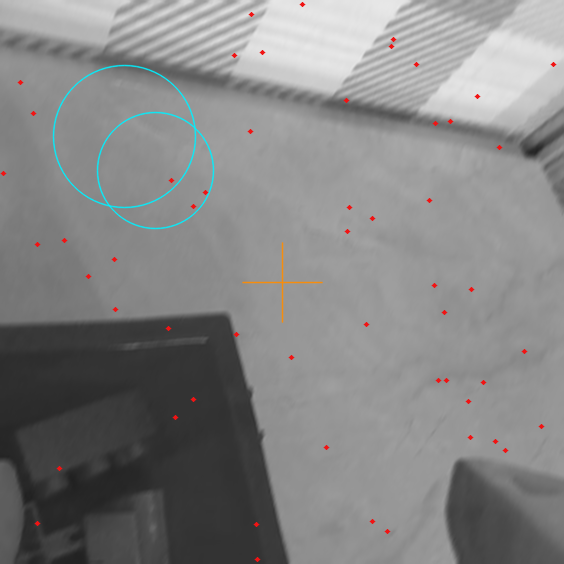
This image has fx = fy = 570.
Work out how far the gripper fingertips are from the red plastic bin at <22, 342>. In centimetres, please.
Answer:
Roughly 9.1 centimetres.
